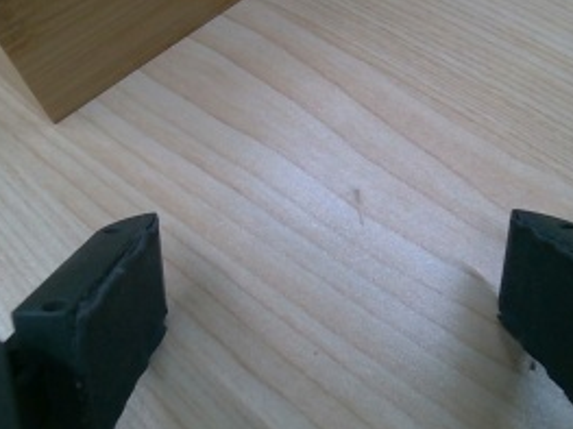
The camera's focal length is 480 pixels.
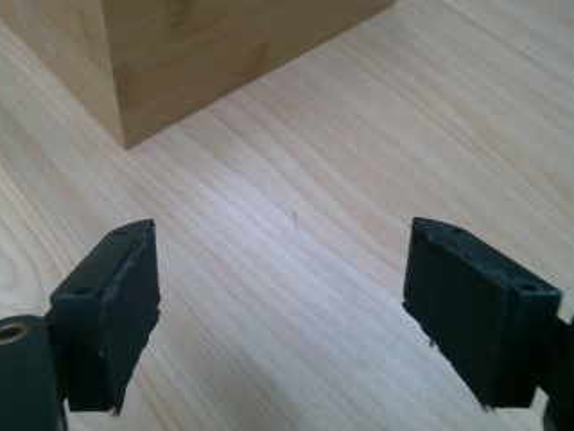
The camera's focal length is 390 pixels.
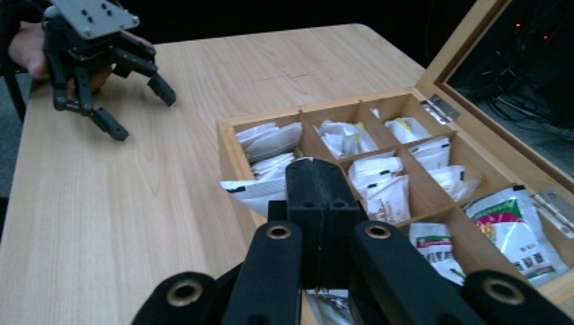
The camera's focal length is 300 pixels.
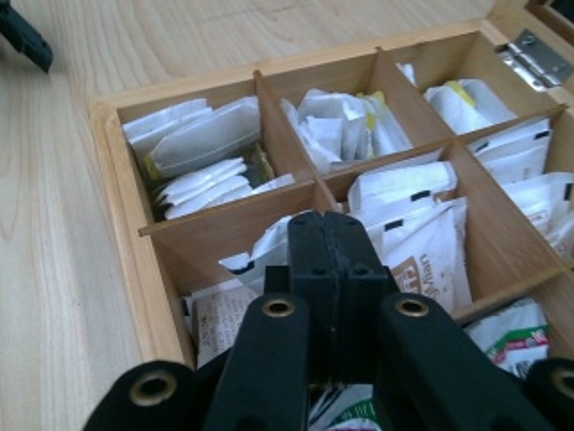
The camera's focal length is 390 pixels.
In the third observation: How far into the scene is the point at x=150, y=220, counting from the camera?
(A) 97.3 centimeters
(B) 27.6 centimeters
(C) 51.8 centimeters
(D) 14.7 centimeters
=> B
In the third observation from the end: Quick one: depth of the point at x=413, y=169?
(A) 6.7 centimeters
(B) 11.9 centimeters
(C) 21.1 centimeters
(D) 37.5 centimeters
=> C
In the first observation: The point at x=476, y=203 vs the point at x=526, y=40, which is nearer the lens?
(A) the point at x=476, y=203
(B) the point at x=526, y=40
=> A
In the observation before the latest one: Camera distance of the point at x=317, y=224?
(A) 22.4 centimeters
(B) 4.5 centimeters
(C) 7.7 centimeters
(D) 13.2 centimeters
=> C
